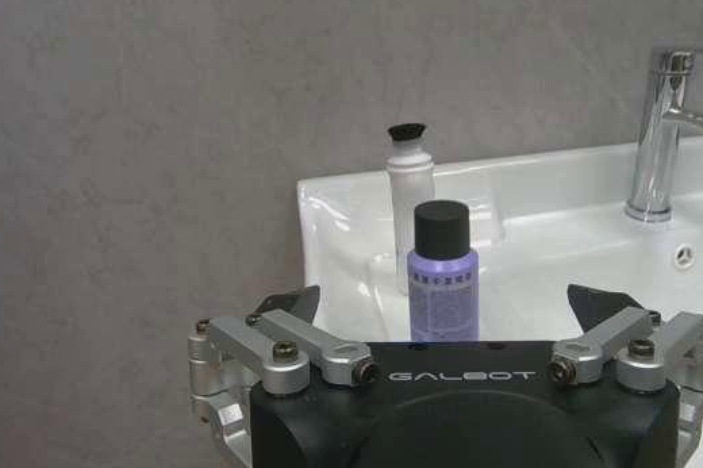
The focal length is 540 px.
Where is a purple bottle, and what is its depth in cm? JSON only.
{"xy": [442, 263], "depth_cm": 31.8}
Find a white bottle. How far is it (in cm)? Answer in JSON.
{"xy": [411, 187], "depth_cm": 44.2}
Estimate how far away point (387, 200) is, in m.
0.574
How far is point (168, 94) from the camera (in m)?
0.529
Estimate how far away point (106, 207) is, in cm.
54.5
